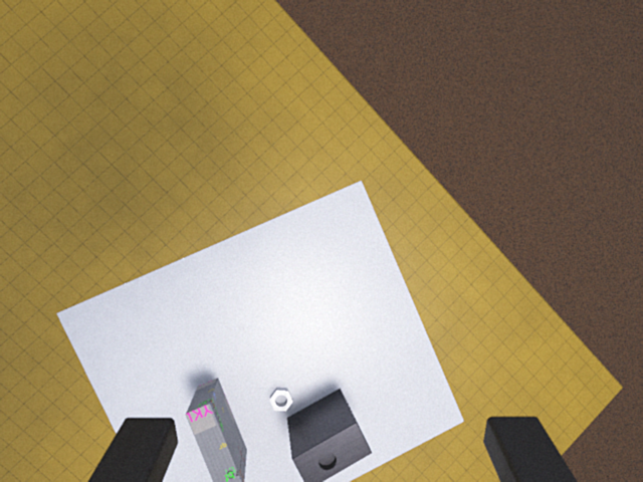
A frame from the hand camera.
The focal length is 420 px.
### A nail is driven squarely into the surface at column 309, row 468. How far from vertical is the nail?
0 deg

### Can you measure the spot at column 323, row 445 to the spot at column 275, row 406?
78 mm

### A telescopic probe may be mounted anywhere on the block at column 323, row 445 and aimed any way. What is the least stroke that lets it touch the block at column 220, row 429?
47 mm

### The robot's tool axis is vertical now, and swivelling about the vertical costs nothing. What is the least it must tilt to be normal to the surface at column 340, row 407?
90 deg

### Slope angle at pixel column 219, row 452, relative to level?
0 deg

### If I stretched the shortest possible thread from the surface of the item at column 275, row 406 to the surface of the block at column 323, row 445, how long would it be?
11 mm

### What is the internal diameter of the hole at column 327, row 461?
15 mm

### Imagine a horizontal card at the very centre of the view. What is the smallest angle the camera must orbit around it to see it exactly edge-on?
82 deg

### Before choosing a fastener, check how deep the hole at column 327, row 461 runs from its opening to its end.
8 mm

